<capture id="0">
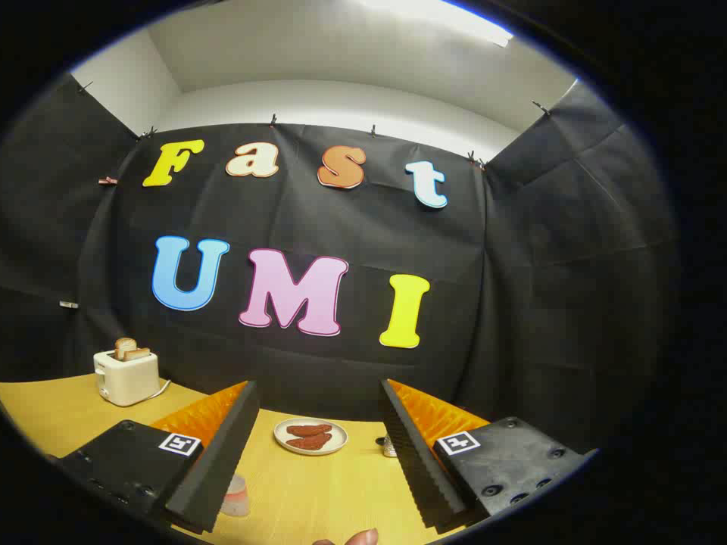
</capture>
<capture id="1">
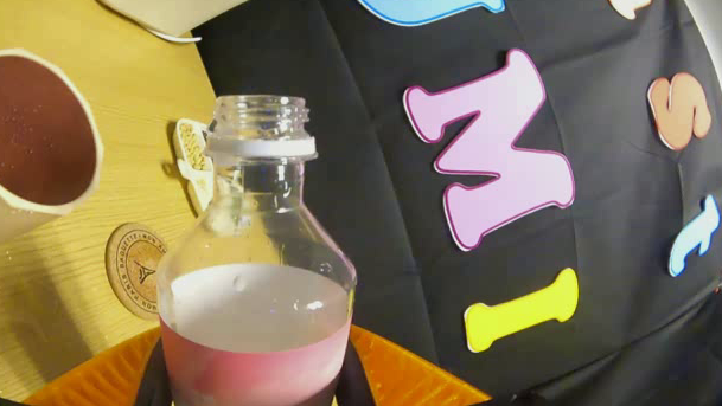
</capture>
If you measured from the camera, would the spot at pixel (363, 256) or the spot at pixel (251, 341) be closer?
the spot at pixel (251, 341)
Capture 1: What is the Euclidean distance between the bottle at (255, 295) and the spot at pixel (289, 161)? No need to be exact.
41 mm
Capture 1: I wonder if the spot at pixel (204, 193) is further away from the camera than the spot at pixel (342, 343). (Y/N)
Y
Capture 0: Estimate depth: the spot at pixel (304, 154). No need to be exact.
952 mm
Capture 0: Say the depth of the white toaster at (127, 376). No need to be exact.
360 mm
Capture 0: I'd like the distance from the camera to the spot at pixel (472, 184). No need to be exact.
1092 mm
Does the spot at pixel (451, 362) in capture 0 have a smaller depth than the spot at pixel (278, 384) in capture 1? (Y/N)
N
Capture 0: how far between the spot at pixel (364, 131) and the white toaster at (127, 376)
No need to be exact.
1515 mm
